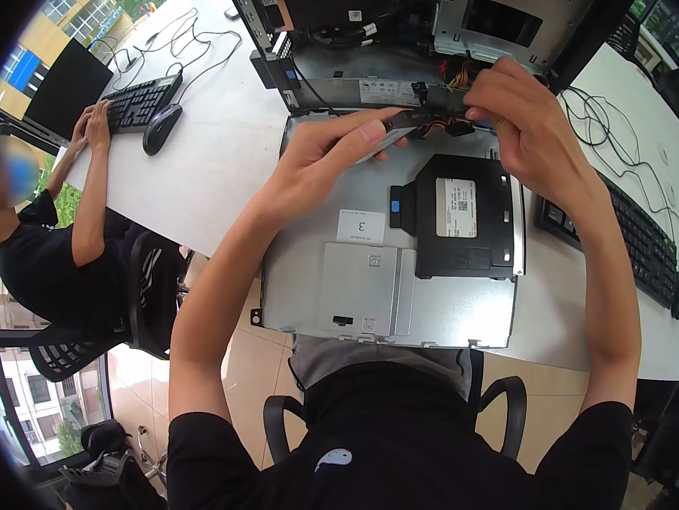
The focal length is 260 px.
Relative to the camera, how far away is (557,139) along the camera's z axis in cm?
11.6

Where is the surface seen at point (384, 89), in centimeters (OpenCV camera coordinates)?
(4.8, -18.6, 24.6)

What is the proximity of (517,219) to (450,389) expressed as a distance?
338mm

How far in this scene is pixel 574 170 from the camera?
125 millimetres

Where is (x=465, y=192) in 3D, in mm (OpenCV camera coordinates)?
(134, -67, 249)

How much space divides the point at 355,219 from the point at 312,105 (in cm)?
15.8

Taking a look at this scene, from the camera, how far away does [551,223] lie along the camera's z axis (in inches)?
9.35

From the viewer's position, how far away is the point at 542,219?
0.242 m

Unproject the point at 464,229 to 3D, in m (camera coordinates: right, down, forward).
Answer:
(0.130, -0.026, 0.248)

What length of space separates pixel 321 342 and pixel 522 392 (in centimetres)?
45.7

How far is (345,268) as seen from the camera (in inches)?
10.43

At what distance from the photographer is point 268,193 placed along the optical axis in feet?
0.709

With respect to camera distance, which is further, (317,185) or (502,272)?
(502,272)

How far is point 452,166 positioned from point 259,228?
0.209 meters

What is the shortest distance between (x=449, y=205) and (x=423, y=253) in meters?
0.058

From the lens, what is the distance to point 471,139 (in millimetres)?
249

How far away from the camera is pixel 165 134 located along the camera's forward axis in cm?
34.9

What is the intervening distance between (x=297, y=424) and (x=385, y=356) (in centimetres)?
26.2

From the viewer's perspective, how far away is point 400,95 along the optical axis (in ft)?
0.829
